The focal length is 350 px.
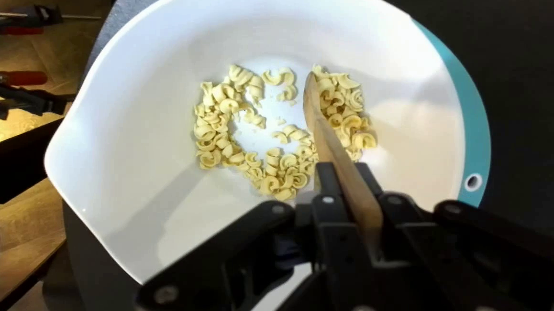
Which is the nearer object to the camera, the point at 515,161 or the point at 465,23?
the point at 465,23

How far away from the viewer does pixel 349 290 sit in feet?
0.261

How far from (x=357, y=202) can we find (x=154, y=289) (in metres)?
0.074

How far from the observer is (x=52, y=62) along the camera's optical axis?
3.853 ft

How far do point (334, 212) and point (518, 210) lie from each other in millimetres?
441

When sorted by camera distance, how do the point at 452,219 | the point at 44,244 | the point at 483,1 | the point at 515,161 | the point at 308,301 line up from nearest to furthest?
the point at 308,301, the point at 452,219, the point at 483,1, the point at 515,161, the point at 44,244

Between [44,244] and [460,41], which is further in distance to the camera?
[44,244]

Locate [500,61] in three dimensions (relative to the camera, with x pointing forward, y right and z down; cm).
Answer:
(38.8, 24.8, -10.4)

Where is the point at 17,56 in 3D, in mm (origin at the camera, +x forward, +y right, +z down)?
(1170, -854, -327)

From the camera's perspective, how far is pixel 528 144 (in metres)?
0.418

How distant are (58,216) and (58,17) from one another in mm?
1119

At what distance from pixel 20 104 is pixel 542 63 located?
607 millimetres

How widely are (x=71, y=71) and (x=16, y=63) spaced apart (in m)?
0.175

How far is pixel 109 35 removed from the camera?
0.387 m

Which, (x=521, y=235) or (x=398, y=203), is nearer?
(x=521, y=235)

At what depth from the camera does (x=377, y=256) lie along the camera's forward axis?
0.123m

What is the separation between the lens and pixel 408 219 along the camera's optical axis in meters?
0.115

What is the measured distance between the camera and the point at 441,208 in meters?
0.120

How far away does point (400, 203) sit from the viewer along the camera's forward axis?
125 mm

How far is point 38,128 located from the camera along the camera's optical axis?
69.0 centimetres

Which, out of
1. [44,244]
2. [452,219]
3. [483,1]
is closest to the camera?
[452,219]

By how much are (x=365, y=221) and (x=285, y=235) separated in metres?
0.029

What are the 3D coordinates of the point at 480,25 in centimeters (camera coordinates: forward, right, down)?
(37.6, 21.9, -14.1)
